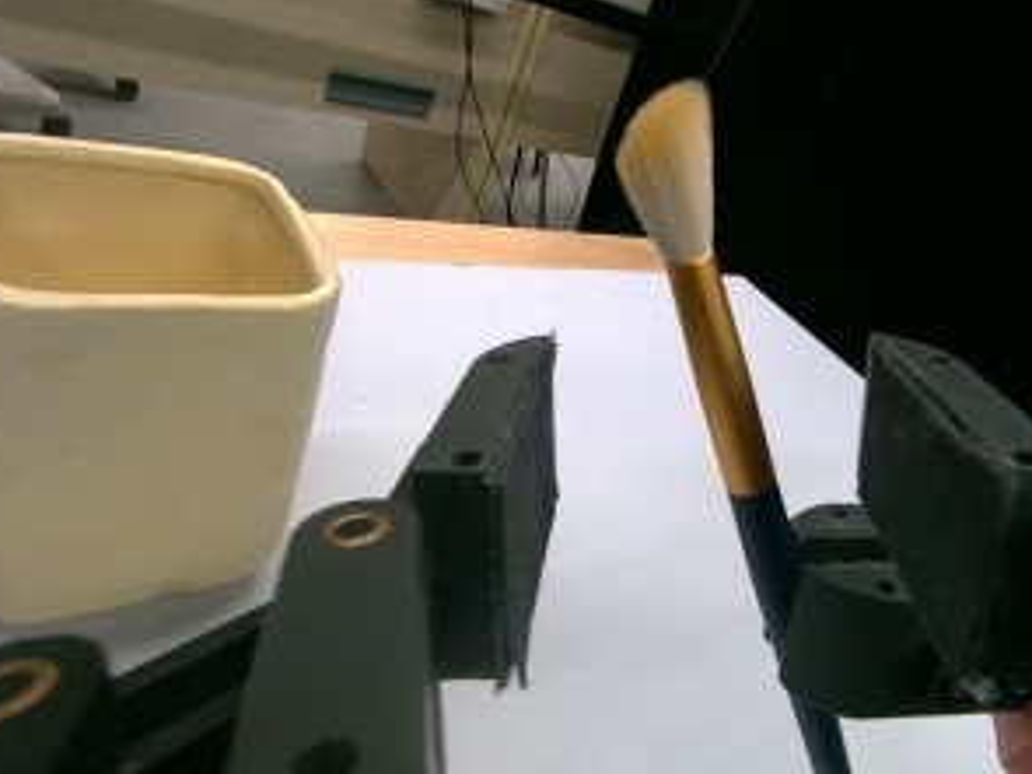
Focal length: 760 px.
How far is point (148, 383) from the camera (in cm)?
17.3
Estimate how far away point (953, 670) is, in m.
0.093
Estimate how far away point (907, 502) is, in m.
0.093
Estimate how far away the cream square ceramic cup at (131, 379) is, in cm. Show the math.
Physical size ≈ 12.8 cm
Edge pixels: (131, 148), (131, 604)
Size in the image = 604 - 148 = 456 px
Distance = focal length × physical size / size in the image = 760 × 12.8 / 456 = 21.3 cm
